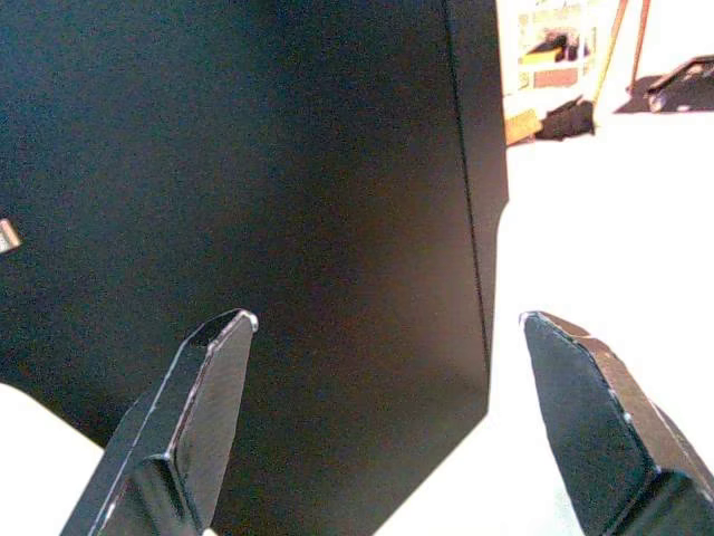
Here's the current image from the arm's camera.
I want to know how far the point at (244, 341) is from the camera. 110 millimeters
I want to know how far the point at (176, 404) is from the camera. 75 millimeters
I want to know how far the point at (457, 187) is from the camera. 823 millimeters
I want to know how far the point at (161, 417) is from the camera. 73 millimeters
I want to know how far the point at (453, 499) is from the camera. 922 millimeters
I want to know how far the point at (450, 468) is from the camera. 972 millimeters
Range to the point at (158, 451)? 67 millimeters
